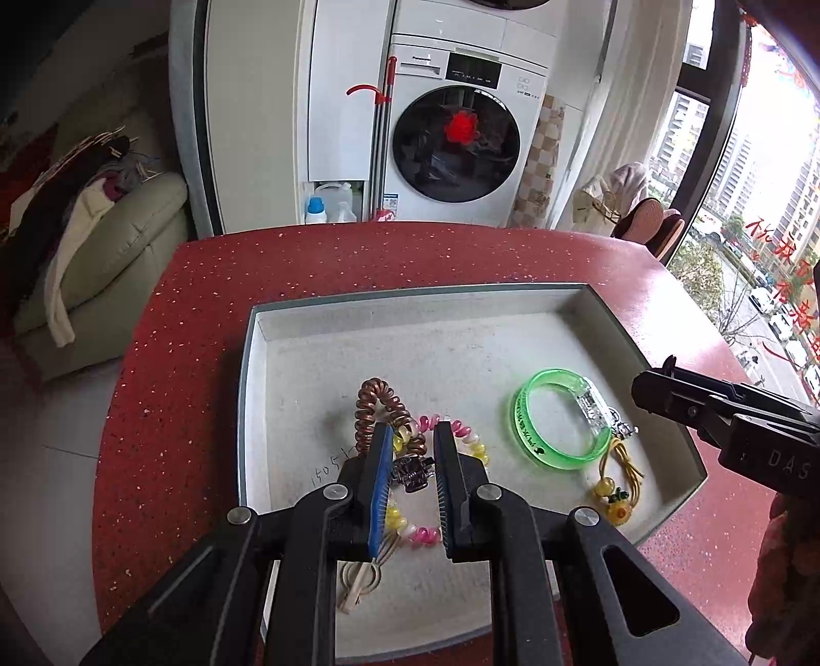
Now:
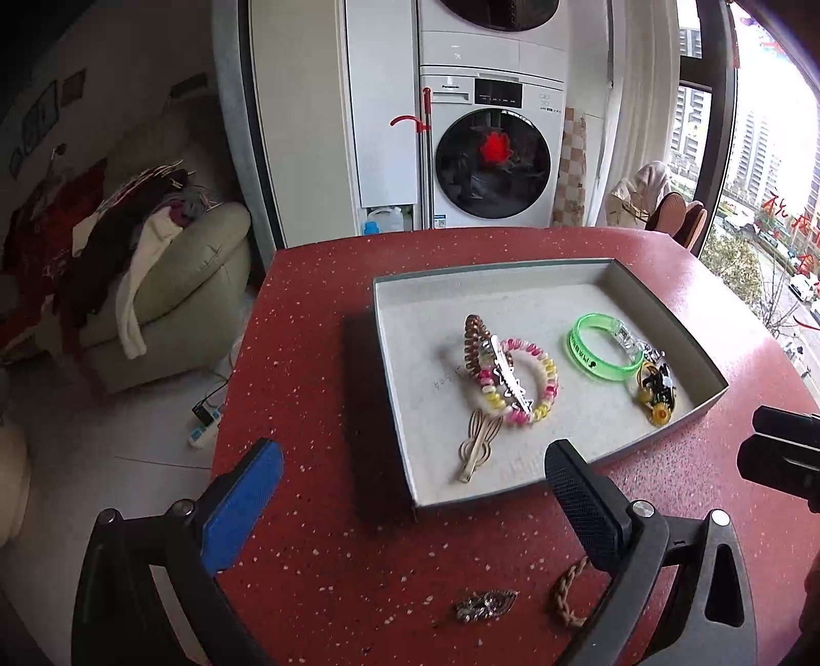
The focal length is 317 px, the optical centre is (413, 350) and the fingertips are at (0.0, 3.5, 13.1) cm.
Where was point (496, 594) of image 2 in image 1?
out of view
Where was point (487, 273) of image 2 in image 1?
[414, 299]
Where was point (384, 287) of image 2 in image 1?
[268, 318]
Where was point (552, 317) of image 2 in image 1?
[495, 365]
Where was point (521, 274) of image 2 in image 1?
[460, 301]
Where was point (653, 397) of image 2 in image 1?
[613, 492]
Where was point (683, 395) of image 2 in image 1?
[652, 483]
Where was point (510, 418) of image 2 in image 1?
[410, 537]
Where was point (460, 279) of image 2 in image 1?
[375, 308]
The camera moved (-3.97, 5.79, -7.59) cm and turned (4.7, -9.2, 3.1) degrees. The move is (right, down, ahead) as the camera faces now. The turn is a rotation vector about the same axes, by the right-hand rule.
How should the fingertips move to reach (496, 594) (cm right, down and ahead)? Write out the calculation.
In image 1: out of view, so can't triangulate
Estimated depth: about 13.0 cm
Right of the camera: about 4.5 cm
Down from the camera: about 13.3 cm
From the fingertips = (right, down, depth) - fingertips = (4.5, 13.3, 13.0) - (0.0, 3.5, 13.1) = (4.5, 9.8, -0.1) cm
Between the fingers? no
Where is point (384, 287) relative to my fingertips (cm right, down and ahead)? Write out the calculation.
In image 1: (268, 318)
Lens distortion: small
With the camera's turn undone = (268, 318) rotated by (-4.7, 9.2, -3.1) degrees = (326, 351)
Parallax in y = 351 - 287 = 64 px
Pixels from centre = 351 - 350 = 1 px
Depth = (focal length * move down - pixels from centre * move ahead) / parallax = (317 * 5.79 - 1 * (-7.59)) / 64 = (1835.43 - (-7.59)) / 64 = 1843.02 / 64 = 28.8 cm
Right of the camera = (x - centre x) * depth / focal length = (384 - 413) * 28.8 / 317 = -2.6 cm
Down from the camera = (y - centre y) * depth / focal length = (287 - 350) * 28.8 / 317 = -5.7 cm
From the fingertips = (right, down, depth) - fingertips = (-2.6, -5.7, 28.8) - (0.0, 3.5, 13.1) = (-2.6, -9.2, 15.7) cm
Between the fingers? no
